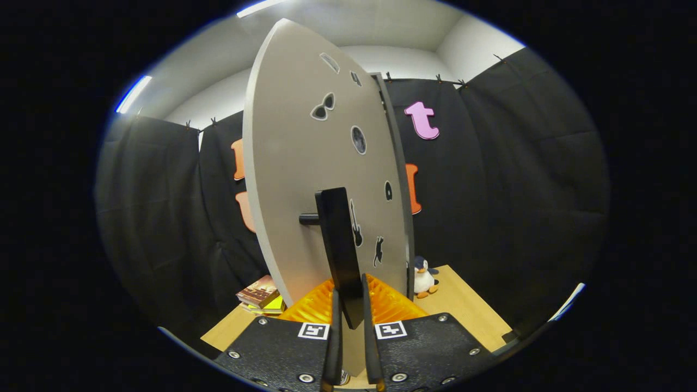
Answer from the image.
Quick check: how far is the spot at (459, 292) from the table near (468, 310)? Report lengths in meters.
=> approx. 0.113 metres
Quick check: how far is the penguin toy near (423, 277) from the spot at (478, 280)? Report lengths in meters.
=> approx. 0.609 metres
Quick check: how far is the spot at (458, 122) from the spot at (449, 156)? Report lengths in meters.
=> approx. 0.232 metres
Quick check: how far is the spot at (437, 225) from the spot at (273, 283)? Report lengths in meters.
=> approx. 0.833 metres
